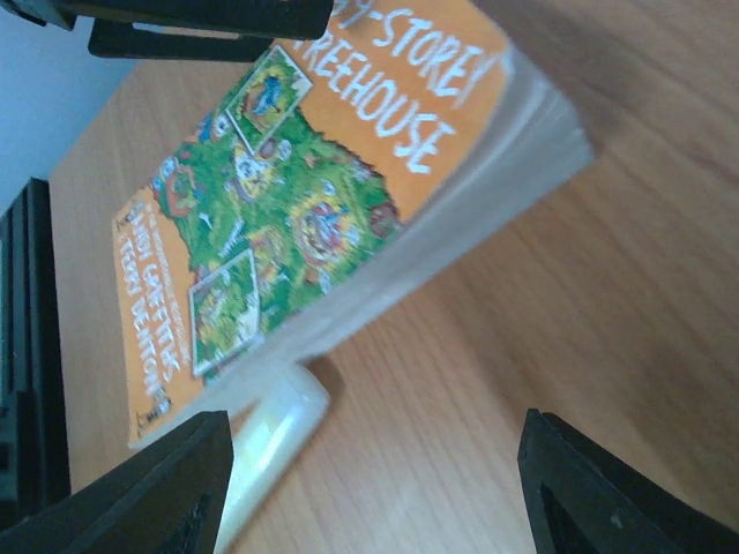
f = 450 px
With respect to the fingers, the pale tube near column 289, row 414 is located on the left.
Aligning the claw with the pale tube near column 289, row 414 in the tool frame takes 1.2 inches to the left and 1.7 inches down.
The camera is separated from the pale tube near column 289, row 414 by 6.4 inches.
